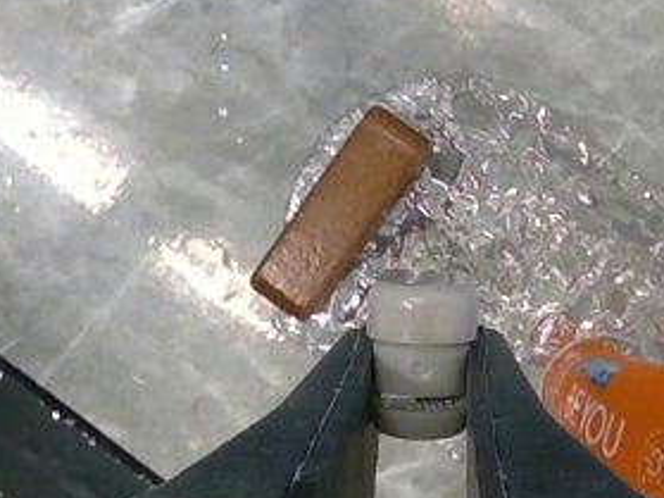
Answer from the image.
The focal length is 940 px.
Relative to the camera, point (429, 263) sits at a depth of 12.8 in.
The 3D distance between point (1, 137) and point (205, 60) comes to 3.1 in.
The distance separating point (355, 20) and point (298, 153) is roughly 2.0 in.
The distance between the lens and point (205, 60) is 13.2 in.
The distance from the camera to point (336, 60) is 12.9 in.
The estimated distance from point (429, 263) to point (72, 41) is 5.8 in.
